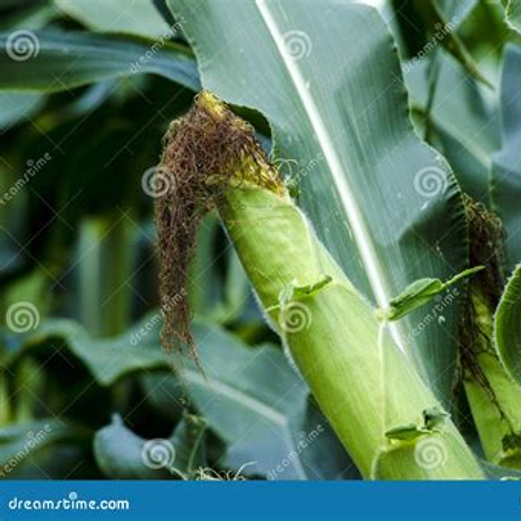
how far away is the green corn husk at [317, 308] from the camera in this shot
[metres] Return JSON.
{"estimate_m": 0.917}

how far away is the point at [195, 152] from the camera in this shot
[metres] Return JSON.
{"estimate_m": 0.945}

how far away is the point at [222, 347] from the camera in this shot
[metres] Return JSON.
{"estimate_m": 1.277}

